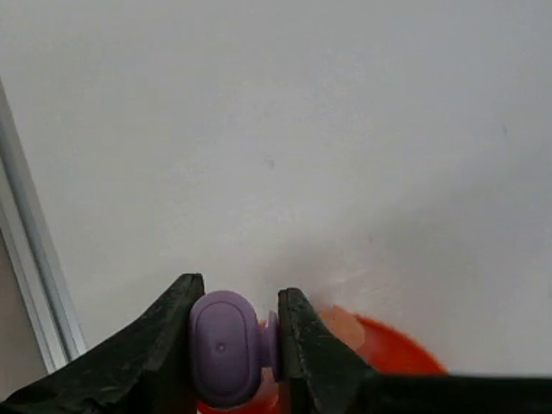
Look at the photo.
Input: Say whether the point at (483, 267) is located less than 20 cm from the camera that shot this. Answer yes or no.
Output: no
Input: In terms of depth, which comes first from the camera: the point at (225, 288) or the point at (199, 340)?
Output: the point at (199, 340)
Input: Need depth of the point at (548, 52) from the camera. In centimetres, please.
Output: 38.0 cm
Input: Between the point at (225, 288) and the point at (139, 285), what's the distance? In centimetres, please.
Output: 5.7 cm
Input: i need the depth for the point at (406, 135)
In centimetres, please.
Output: 37.6 cm
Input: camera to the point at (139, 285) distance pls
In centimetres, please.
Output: 37.0 cm
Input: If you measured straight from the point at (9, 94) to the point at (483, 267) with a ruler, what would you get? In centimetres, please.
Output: 34.0 cm
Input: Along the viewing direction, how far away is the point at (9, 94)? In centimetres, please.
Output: 39.6 cm
